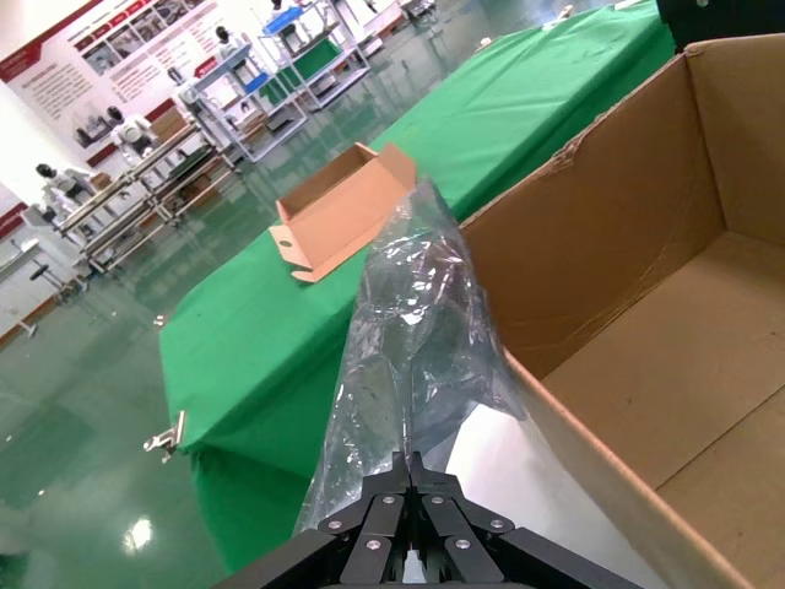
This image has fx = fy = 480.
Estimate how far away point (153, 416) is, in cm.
273.5
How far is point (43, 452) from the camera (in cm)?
321.2
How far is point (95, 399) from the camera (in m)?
3.451
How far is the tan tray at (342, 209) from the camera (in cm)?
88.2
